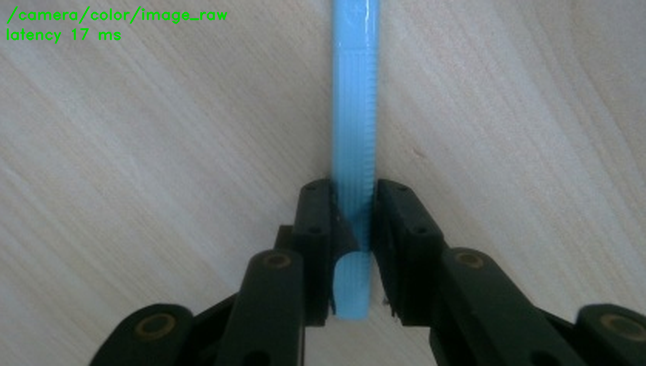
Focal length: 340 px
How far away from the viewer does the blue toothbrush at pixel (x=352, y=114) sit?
roughly 83 millimeters

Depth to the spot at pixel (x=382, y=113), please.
roughly 102 millimeters

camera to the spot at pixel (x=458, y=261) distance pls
roughly 67 millimeters

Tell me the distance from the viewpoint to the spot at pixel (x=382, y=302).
roughly 119 millimeters

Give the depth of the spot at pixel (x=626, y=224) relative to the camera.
roughly 105 millimeters

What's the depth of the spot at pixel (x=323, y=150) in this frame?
roughly 108 millimeters

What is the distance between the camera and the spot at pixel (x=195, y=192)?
roughly 116 millimeters

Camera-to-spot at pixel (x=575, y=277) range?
roughly 111 millimeters

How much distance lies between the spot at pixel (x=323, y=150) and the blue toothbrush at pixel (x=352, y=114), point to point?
roughly 26 millimeters

